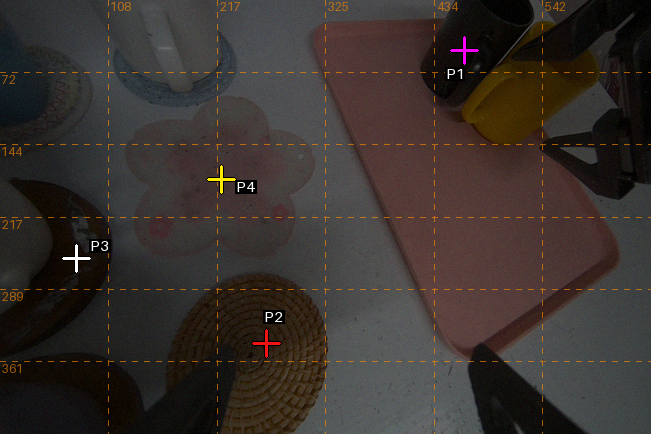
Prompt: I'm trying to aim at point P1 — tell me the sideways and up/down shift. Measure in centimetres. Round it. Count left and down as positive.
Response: -13, -12

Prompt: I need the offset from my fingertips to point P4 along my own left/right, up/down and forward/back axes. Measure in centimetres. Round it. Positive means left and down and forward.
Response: 11, -2, 15

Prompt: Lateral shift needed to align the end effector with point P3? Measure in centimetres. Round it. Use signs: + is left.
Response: 18

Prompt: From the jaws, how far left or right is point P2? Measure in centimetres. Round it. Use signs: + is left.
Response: 6

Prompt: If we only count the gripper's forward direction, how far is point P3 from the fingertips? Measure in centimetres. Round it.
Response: 8

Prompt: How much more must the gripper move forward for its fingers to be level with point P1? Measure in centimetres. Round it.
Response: 25

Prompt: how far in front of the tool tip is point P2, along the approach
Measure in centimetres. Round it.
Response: 6

